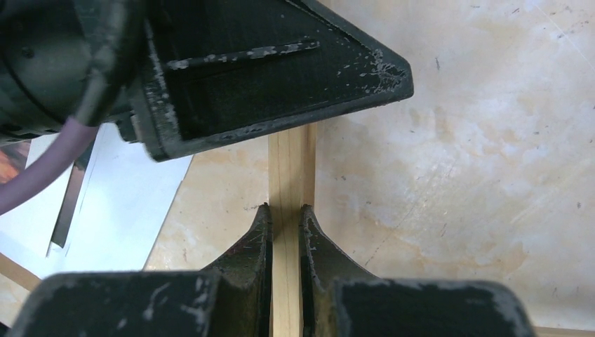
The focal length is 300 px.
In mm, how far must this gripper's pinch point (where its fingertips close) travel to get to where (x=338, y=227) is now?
63

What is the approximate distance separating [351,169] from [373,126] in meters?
0.030

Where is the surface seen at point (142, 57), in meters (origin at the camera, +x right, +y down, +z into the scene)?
(-0.040, -0.029, 0.078)

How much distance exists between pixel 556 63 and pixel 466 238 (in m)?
0.107

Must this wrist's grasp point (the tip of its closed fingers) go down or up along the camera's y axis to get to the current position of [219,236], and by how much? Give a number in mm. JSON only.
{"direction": "down", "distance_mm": 28}

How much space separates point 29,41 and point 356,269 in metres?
0.127

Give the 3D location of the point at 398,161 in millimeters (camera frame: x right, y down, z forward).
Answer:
(61, -5, 184)

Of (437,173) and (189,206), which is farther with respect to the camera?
(189,206)

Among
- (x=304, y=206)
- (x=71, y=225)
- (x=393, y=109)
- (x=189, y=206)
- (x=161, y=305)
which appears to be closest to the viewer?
(x=161, y=305)

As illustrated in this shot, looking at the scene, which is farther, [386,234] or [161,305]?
[386,234]

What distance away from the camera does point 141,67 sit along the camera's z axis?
78 mm

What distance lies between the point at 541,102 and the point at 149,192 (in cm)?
25.6

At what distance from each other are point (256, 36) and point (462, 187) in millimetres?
150

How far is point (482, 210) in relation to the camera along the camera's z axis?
180 mm

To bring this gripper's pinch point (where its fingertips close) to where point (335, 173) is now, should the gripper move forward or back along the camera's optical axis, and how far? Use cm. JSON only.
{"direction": "forward", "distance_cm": 4.5}

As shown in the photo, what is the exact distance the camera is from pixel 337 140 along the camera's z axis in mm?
189

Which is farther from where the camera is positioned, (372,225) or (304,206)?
(372,225)

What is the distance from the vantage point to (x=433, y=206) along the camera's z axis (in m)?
0.186

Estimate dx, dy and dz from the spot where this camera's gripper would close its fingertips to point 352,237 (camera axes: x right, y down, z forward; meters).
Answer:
(0.040, 0.024, 0.052)

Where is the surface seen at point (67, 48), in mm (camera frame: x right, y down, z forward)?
(-77, -41, 100)

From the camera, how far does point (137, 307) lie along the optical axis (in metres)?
0.031

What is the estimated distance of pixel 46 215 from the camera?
0.249 meters

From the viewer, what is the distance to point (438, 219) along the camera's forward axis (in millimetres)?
187

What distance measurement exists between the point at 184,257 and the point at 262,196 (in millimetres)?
83

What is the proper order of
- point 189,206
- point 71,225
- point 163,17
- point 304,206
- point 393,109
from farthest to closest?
point 71,225
point 189,206
point 393,109
point 304,206
point 163,17

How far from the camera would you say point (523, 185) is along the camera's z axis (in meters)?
0.173

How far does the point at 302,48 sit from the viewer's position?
9.7cm
